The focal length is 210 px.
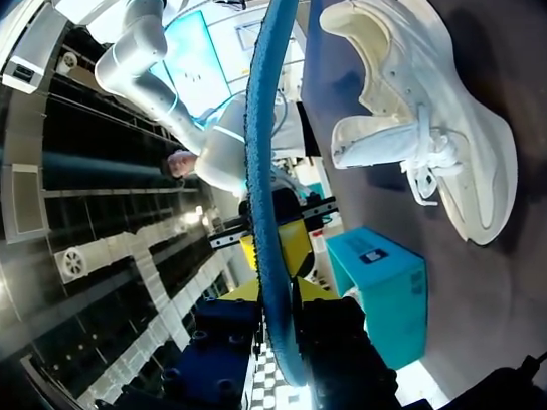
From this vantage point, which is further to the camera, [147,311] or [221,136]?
[147,311]

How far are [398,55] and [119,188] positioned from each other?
522.9 cm

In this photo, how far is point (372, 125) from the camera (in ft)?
0.559

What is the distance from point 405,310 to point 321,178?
1.170 m

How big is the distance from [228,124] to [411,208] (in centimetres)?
35.7

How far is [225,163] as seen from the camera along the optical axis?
0.349 m

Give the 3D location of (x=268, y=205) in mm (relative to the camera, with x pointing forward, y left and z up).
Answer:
(82, 2, 0)

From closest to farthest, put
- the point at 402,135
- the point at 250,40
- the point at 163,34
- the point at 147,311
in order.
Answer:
1. the point at 402,135
2. the point at 163,34
3. the point at 250,40
4. the point at 147,311

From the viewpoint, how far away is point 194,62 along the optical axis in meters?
1.512

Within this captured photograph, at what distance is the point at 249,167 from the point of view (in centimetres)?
8.1

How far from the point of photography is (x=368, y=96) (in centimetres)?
17.5

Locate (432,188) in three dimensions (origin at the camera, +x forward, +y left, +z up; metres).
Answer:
(0.171, -0.161, 0.015)

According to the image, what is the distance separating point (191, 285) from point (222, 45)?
5.960 metres

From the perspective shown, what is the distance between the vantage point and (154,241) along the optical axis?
186.57 inches

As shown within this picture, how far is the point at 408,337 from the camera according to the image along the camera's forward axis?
32.2 centimetres

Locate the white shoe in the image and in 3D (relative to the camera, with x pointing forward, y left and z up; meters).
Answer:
[432, 133], at (0.119, -0.119, 0.053)

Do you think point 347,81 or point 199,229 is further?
point 199,229

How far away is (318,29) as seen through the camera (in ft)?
1.333
